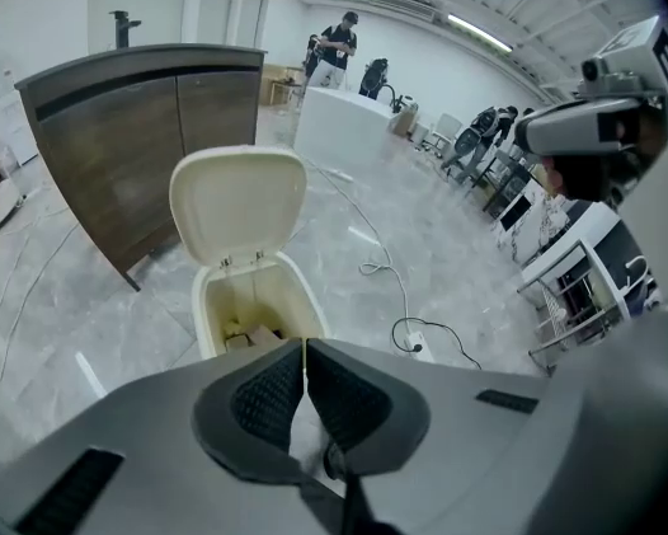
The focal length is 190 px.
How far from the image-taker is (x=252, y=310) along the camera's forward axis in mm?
472

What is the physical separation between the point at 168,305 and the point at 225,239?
556mm

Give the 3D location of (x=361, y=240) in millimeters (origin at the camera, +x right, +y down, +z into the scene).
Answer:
(162, -154, 1119)

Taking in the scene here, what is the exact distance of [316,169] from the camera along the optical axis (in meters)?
1.449

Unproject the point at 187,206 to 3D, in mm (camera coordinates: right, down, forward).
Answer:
(-184, -75, 192)

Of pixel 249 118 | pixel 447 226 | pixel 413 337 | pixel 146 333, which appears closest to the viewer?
pixel 146 333

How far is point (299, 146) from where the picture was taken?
1491 millimetres

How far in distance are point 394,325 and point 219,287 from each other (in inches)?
29.96

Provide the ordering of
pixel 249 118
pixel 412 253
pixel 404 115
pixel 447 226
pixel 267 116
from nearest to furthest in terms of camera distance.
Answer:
pixel 249 118 < pixel 412 253 < pixel 447 226 < pixel 267 116 < pixel 404 115

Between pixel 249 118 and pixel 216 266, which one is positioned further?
pixel 249 118

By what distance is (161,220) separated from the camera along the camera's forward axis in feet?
1.633

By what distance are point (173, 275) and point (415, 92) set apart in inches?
206.68

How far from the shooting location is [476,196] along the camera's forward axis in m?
2.785

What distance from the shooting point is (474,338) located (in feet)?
3.249

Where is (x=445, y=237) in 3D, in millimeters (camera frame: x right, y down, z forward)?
(937, -238, 1516)

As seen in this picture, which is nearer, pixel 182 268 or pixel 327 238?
pixel 182 268

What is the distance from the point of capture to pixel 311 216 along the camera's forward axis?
43.20 inches

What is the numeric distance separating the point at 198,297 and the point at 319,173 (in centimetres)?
141.2

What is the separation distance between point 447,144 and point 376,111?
3.475 metres

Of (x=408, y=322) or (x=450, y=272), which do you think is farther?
(x=450, y=272)

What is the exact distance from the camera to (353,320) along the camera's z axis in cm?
81.5

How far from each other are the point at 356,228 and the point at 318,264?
0.403 m

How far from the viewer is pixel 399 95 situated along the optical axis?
10.834ft
